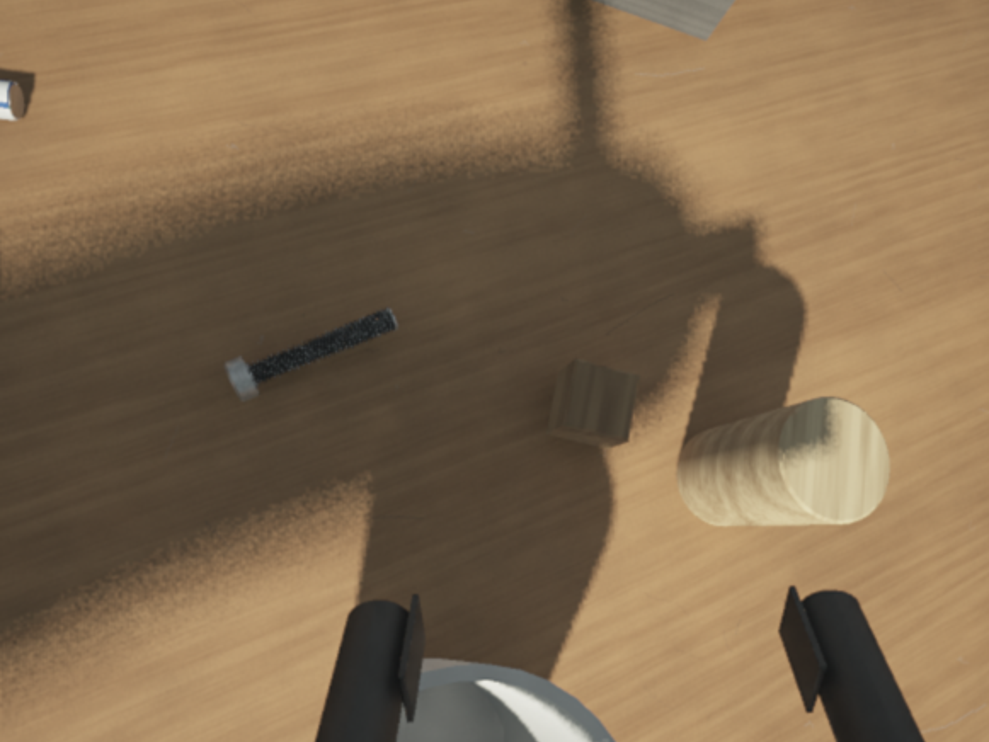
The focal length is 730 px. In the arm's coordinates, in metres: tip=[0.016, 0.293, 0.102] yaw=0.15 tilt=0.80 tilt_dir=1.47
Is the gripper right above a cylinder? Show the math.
Cylinder: pixel (787, 467)
Where the gripper would land if lowered straight down: (498, 579)
Error right in the picture ≈ 0.062 m
Error up in the picture ≈ 0.029 m
Picture right, in the arm's axes = (cos(yaw), sin(yaw)) = (cos(0.15), sin(0.15)) = (0.989, 0.149)
Picture up, in the arm's axes = (-sin(yaw), cos(yaw)) = (-0.149, 0.989)
Move = error right × picture right + error up × picture up = 0.062 × (0.989, 0.149) + 0.029 × (-0.149, 0.989) = (0.057, 0.038) m
New position = tip + move = (0.016, 0.293) + (0.057, 0.038) = (0.073, 0.331) m
Distance to move = √(0.057² + 0.038²) = 0.069 m
Lined up (within 0.02 m)? 0.069 ≥ 0.02, so no
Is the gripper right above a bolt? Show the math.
Bolt: pixel (307, 353)
Where the gripper would land if lowered straight down: (498, 579)
Error right in the picture ≈ -0.058 m
Error up in the picture ≈ 0.067 m
Picture right, in the arm's axes = (cos(yaw), sin(yaw)) = (cos(0.15), sin(0.15)) = (0.989, 0.149)
Picture up, in the arm's axes = (-sin(yaw), cos(yaw)) = (-0.149, 0.989)
Move = error right × picture right + error up × picture up = -0.058 × (0.989, 0.149) + 0.067 × (-0.149, 0.989) = (-0.067, 0.058) m
New position = tip + move = (0.016, 0.293) + (-0.067, 0.058) = (-0.051, 0.351) m
Distance to move = √((-0.067)² + 0.058²) = 0.089 m
Lined up (within 0.02 m)? 0.089 ≥ 0.02, so no
